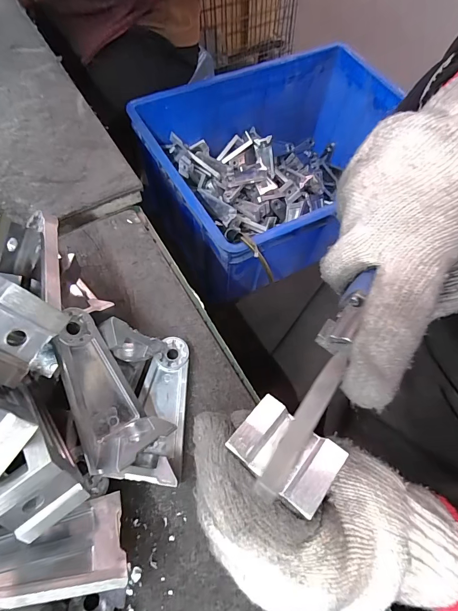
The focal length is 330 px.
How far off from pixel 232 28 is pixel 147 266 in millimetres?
1623

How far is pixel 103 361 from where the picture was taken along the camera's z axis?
0.212m

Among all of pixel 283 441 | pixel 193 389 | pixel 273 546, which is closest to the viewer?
pixel 273 546

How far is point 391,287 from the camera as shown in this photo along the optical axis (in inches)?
6.38

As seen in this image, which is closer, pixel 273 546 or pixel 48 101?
pixel 273 546

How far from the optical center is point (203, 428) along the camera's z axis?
166 mm

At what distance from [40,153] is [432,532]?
1.367 ft

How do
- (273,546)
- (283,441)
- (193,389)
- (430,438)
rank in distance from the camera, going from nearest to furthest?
(273,546)
(283,441)
(193,389)
(430,438)

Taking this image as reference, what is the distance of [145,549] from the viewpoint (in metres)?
0.202

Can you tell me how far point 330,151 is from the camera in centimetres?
91.5

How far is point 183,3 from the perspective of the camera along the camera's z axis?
2.139 ft

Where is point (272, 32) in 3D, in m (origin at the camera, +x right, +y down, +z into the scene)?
(0.201, -1.263, 1.543)

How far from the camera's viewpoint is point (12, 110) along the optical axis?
1.144 feet

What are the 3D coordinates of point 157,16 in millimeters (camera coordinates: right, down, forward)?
(-139, -562, 648)

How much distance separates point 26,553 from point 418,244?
0.791 feet

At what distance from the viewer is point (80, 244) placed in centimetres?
28.9

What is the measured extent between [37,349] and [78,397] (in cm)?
4.1

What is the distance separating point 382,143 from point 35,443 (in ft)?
0.798

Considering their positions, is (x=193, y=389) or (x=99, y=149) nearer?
(x=193, y=389)

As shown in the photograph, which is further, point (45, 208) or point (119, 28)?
point (119, 28)

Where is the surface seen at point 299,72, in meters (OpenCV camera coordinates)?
(0.164, -0.542, 0.775)

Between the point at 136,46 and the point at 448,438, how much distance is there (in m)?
0.827

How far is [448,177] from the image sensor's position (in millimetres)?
169
